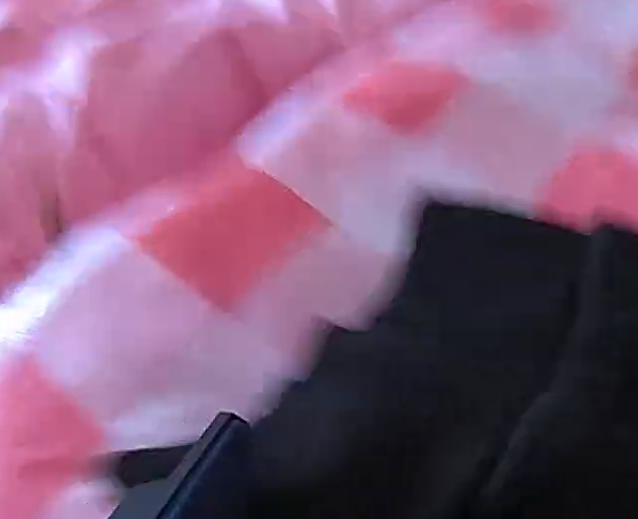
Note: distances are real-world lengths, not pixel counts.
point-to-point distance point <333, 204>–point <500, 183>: 69 mm
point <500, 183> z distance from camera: 243 mm
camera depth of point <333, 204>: 239 mm
